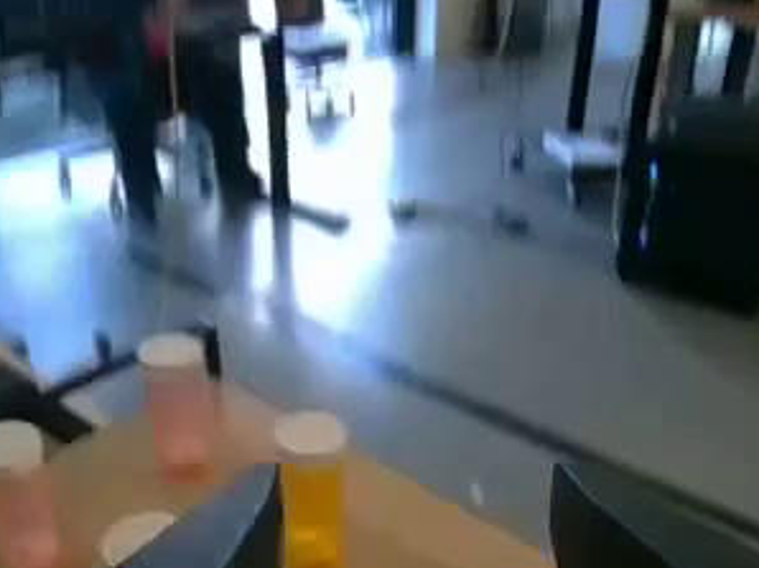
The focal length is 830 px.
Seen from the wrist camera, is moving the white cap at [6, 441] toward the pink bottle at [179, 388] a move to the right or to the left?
Right
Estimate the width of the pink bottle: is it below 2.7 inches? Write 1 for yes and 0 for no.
1
